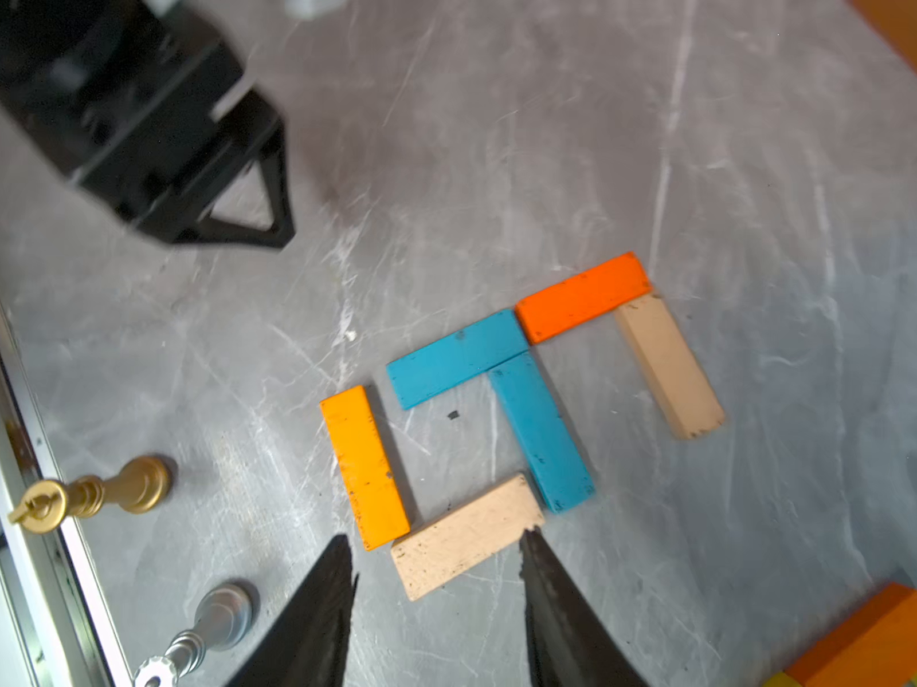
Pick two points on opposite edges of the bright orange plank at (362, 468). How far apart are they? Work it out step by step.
True span: about 2.8 cm
Edges: (342, 475), (387, 460)
Apparent span = sqrt((387 - 342)^2 + (475 - 460)^2) = 47 px
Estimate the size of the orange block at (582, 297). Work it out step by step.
True span: about 9.3 cm
Edges: (521, 325), (643, 270)
Apparent span = sqrt((643 - 521)^2 + (325 - 270)^2) = 134 px
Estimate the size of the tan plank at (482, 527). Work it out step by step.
True span: about 8.9 cm
Edges: (399, 574), (535, 499)
Apparent span = sqrt((535 - 399)^2 + (574 - 499)^2) = 155 px
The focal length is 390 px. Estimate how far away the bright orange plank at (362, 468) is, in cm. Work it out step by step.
Depth = focal length * true span / apparent span = 390 * 2.8 / 47 = 23.2 cm
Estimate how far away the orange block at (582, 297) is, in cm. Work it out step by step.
Depth = focal length * true span / apparent span = 390 * 9.3 / 134 = 27.1 cm
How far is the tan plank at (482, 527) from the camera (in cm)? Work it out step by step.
Depth = focal length * true span / apparent span = 390 * 8.9 / 155 = 22.4 cm
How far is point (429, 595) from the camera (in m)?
0.23
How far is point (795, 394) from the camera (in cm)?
26.1
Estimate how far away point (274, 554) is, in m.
0.24
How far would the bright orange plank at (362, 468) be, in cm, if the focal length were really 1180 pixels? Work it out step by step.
Depth = focal length * true span / apparent span = 1180 * 2.8 / 47 = 70.3 cm
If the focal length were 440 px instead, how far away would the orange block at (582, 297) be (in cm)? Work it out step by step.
Depth = focal length * true span / apparent span = 440 * 9.3 / 134 = 30.5 cm
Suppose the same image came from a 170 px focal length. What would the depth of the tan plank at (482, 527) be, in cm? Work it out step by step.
Depth = focal length * true span / apparent span = 170 * 8.9 / 155 = 9.8 cm
